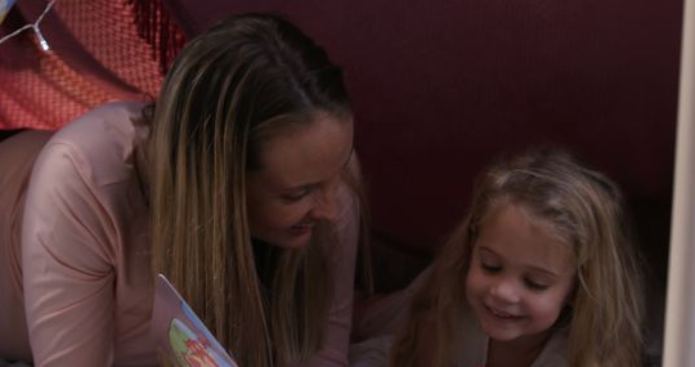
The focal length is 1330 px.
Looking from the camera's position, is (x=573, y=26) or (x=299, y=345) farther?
(x=573, y=26)

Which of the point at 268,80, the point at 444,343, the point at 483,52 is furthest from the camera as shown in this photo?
the point at 483,52

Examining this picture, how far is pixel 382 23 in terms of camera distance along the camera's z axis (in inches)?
63.1

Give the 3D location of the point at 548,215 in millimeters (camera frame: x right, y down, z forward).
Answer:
(187, 30, 1243)

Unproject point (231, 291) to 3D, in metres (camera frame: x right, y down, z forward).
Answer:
(-0.10, 0.10, 1.18)

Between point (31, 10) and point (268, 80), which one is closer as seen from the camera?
point (268, 80)

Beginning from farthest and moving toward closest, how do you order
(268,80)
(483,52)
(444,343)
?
1. (483,52)
2. (444,343)
3. (268,80)

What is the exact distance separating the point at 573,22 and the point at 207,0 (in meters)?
0.45

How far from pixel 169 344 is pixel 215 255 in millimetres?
103

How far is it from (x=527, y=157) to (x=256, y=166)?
1.05 ft

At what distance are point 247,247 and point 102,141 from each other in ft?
0.63

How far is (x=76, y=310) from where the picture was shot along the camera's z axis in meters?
1.22

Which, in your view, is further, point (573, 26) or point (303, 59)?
point (573, 26)

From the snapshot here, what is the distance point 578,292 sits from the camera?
1.27 m

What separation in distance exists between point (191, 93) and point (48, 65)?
2.48 feet

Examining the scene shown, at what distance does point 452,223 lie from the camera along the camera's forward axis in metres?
1.73

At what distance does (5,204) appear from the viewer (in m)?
1.42

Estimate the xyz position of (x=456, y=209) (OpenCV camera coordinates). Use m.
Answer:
(0.14, 0.03, 1.72)

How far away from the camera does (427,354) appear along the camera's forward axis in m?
1.34

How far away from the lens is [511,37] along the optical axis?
1.57m

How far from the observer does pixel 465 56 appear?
5.27 feet

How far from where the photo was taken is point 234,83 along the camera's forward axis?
112 centimetres

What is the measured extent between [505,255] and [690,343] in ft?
1.80
